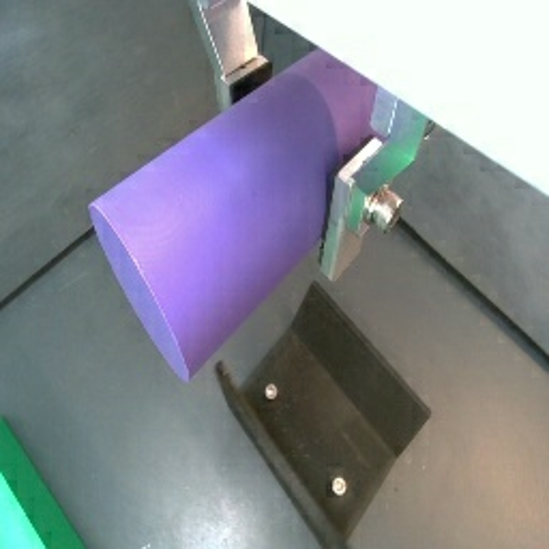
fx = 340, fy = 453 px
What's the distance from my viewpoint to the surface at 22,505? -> It's about 8.7 in away.
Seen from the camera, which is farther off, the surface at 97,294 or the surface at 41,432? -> That would be the surface at 97,294.
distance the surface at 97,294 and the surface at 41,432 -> It's about 4.0 in.
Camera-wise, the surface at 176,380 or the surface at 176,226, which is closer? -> The nearer one is the surface at 176,226.
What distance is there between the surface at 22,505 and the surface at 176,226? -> I'd say 8.8 in.
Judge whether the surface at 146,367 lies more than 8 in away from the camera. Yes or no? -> yes
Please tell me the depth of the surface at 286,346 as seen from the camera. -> Depth: 11.9 in.
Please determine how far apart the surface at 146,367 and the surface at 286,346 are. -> ~5.0 in
